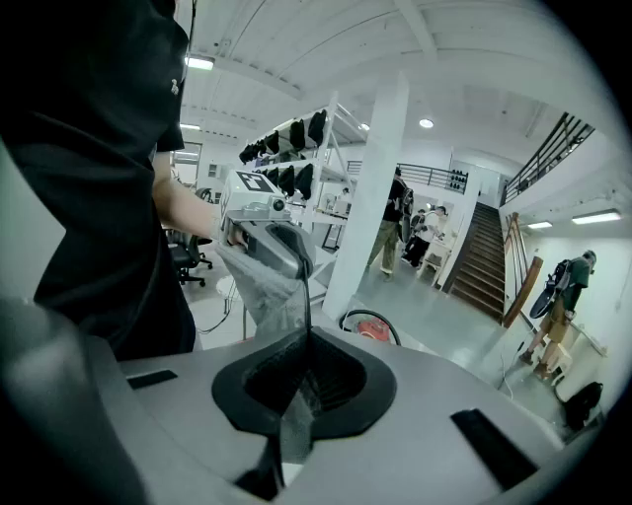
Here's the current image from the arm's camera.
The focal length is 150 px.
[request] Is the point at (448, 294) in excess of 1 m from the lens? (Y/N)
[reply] Y.
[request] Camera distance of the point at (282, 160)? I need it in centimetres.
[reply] 161.0 cm.
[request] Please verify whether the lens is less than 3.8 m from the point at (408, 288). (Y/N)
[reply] Y.
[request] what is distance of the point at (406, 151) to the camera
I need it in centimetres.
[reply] 534.8 cm.
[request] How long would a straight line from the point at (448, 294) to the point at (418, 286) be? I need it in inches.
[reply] 28.7 in.
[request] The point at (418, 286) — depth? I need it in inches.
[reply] 90.1 in.
